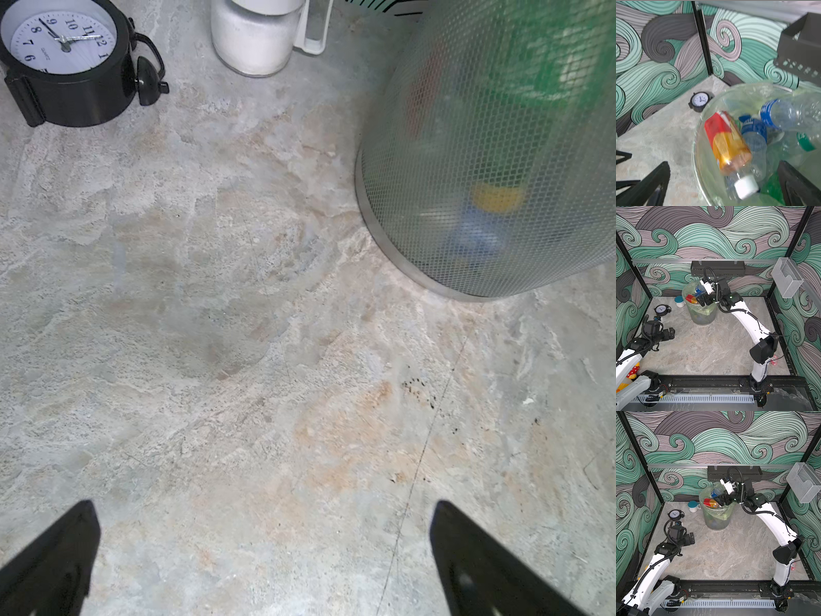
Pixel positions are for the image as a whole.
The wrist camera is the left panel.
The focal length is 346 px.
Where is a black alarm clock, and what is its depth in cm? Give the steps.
Pixel: (62, 58)
Edges: (5, 77), (134, 27)
Apparent size = sqrt((134 - 5)^2 + (77 - 27)^2) = 138 px
True size: about 10.9 cm
Depth = focal length * true size / apparent size = 346 * 10.9 / 138 = 27.3 cm
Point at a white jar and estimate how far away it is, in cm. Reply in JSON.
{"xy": [254, 37], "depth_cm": 31.5}
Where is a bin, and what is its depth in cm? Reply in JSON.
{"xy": [552, 160], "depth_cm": 17.4}
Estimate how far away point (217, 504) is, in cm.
24.0
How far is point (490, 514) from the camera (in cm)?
27.1
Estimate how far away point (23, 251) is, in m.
0.263
